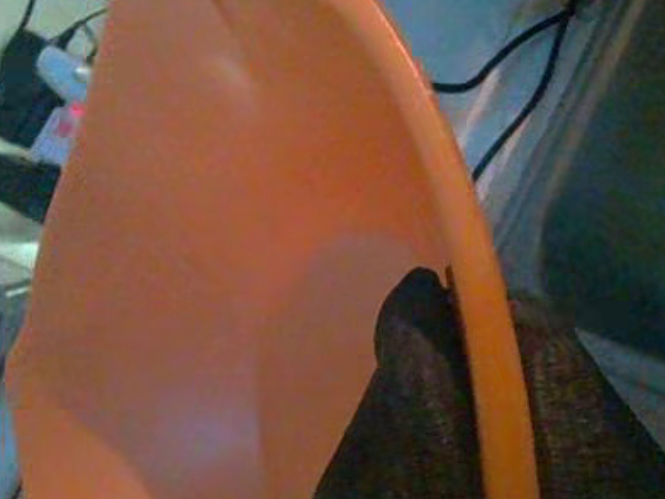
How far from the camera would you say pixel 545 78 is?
475 mm

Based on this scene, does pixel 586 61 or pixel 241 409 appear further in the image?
pixel 586 61

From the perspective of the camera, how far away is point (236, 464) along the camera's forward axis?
0.198 metres

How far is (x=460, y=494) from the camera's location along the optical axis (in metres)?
0.059

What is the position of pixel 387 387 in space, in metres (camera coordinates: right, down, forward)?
(0.006, 0.014, 0.069)

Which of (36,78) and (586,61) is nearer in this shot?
(586,61)

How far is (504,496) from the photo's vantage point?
0.059 meters

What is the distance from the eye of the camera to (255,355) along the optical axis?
19.2cm

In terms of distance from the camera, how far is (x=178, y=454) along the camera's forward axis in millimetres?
208

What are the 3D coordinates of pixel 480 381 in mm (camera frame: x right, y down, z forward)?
(14, 13, 65)

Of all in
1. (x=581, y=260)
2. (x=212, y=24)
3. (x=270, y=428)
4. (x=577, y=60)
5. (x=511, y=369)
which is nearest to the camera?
(x=511, y=369)

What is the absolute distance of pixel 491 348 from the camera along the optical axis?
66 millimetres

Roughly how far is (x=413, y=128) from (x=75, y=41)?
0.506 metres

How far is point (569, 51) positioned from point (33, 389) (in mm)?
398

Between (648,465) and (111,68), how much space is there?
0.148m

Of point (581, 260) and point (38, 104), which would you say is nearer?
point (581, 260)

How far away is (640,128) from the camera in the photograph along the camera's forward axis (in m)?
0.403

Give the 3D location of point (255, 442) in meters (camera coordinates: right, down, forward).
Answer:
(-0.022, 0.055, 0.195)

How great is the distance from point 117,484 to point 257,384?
59 millimetres

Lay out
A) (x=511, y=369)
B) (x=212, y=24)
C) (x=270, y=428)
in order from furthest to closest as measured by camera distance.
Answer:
(x=270, y=428) > (x=212, y=24) > (x=511, y=369)

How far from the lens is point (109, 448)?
22.0cm

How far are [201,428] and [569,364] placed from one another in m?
0.158

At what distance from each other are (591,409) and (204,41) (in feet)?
0.363
